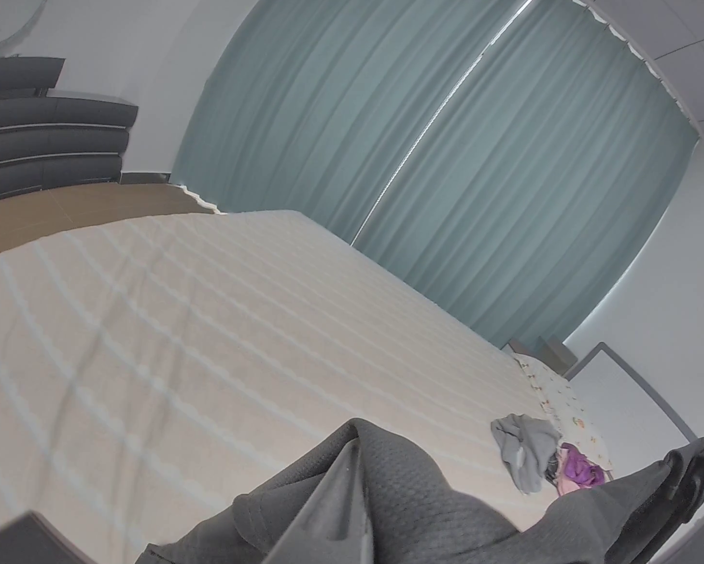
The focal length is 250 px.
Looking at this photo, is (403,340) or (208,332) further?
(403,340)

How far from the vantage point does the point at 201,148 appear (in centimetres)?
169.9

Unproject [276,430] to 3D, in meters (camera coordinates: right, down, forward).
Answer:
(-0.106, 0.196, 0.297)

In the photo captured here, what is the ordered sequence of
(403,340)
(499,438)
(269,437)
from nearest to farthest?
(269,437)
(499,438)
(403,340)

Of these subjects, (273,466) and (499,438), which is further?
(499,438)

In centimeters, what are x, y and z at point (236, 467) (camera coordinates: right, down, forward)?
(-13.9, 20.6, 22.9)

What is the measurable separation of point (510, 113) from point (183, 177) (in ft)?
7.743

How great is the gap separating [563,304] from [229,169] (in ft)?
8.489

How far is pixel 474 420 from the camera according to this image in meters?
0.539

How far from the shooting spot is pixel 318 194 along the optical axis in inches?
62.18

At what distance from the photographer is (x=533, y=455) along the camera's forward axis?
41.2 cm

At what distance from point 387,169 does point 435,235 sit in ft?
1.606

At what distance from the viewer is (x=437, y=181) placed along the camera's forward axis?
4.580 ft

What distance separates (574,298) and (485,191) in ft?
3.296

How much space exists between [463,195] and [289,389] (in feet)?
4.720

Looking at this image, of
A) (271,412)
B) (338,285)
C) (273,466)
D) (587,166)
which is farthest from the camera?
(587,166)

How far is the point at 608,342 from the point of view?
105.2 centimetres

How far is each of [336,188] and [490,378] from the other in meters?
1.352

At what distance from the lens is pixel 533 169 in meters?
1.223

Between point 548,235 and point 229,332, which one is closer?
point 229,332

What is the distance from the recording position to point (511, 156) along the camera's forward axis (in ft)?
4.075

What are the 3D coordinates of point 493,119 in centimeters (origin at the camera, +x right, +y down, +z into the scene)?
(79.8, -98.7, 121.2)

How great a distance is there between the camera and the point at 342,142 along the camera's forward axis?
1466 millimetres
